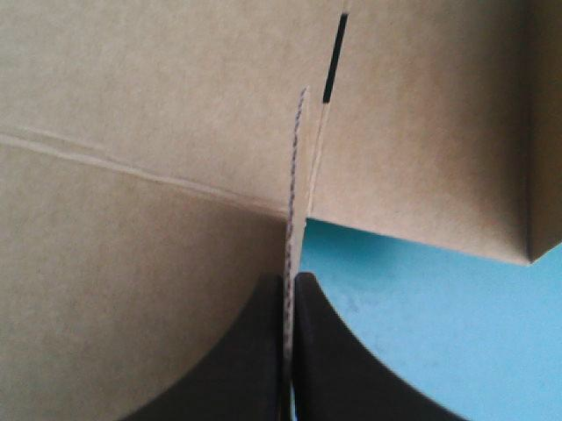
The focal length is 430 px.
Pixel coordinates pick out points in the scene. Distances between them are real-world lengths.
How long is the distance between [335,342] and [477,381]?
0.215 meters

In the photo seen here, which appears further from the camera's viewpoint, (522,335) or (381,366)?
(522,335)

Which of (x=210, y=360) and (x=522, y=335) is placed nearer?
(x=210, y=360)

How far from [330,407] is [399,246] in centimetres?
21.0

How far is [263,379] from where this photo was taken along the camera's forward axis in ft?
0.232

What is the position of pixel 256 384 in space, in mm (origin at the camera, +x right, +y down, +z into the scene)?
(-4, 31, 69)

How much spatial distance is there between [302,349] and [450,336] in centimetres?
20.4

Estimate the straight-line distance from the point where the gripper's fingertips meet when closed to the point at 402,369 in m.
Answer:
0.154

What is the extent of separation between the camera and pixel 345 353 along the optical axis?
79mm

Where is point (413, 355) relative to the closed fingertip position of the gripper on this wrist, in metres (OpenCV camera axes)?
(0.074, 0.062, 0.125)

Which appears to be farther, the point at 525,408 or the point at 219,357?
the point at 525,408

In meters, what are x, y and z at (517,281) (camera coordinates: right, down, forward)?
(0.151, 0.059, 0.279)

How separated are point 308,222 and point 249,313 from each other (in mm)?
154

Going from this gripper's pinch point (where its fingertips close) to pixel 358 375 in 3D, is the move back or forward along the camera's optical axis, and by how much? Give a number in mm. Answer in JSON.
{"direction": "back", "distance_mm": 50}

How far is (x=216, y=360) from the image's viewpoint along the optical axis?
0.077 m

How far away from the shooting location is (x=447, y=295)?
0.261 m

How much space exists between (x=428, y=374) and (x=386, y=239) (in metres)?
0.079

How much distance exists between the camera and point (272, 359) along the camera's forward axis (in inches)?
3.07

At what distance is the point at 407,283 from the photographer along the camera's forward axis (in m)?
0.256

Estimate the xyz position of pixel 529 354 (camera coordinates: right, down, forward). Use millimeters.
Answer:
(154, 101, 269)

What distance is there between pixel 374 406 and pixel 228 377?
2.4 centimetres

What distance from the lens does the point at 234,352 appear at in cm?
8.0

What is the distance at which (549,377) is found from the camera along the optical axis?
270 mm

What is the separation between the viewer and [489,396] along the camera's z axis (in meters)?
0.254
